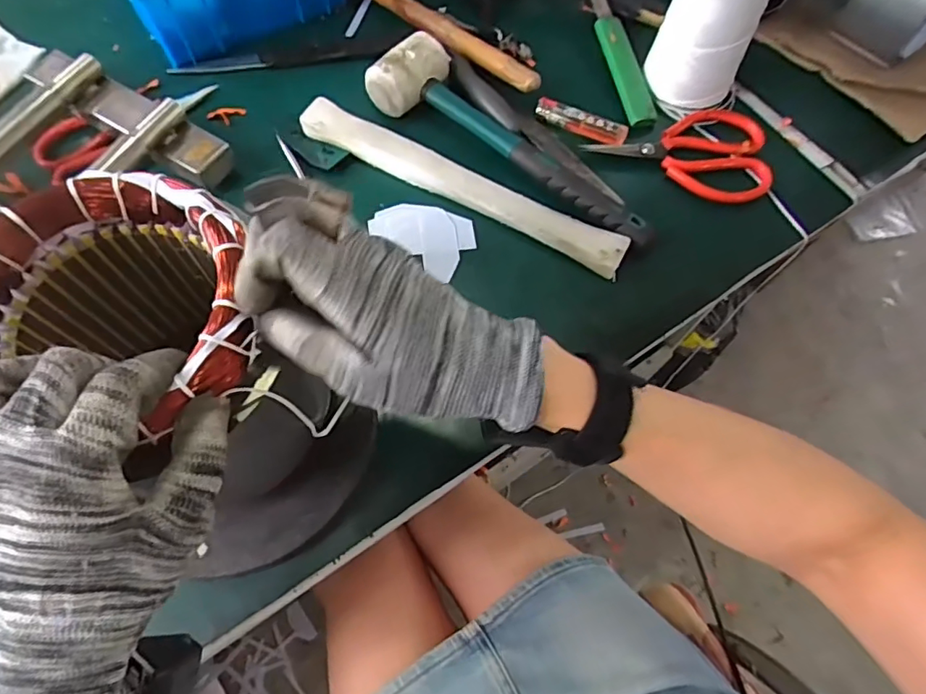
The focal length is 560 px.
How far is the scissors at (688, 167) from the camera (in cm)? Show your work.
Opposite edges: (581, 147), (772, 183)
Actual size across the line of sight ≈ 17.3 cm
Size in the image = √((772 − 581)² + (183 − 147)²) = 194 px
Depth = focal length × actual size / size in the image = 560 × 17.3 / 194 = 49.9 cm
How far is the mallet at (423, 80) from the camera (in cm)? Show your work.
Opposite edges: (397, 43), (640, 248)
Actual size across the line of sight ≈ 27.4 cm
Size in the image = √((640 − 397)² + (248 − 43)²) = 318 px
Depth = focal length × actual size / size in the image = 560 × 27.4 / 318 = 48.3 cm
